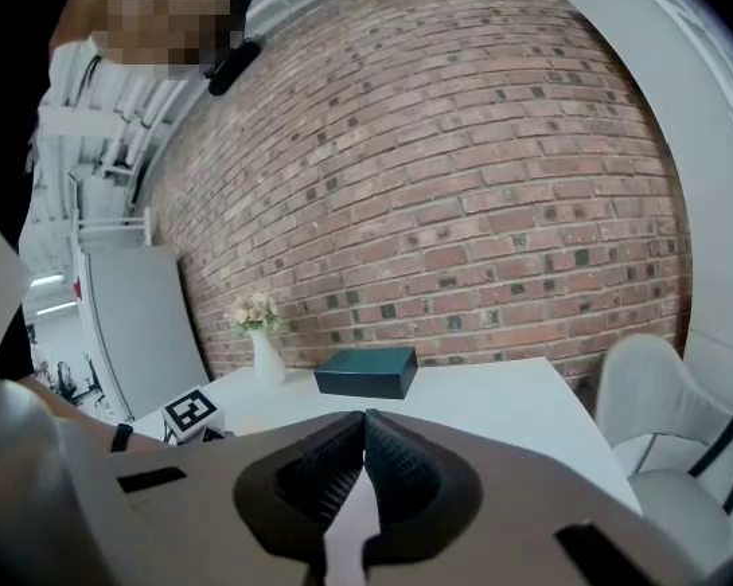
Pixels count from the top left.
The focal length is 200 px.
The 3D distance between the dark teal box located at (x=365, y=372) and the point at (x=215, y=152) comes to 1.260 m.
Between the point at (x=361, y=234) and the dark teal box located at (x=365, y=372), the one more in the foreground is the dark teal box located at (x=365, y=372).
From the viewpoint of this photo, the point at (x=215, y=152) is 0.802 m away.
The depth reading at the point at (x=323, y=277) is 0.660 m.
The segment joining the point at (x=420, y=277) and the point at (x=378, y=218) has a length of 0.205 m.
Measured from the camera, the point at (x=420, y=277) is 0.546 m away.
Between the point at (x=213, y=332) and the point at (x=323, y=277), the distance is 0.875 m.
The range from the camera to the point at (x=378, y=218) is 0.566 m.
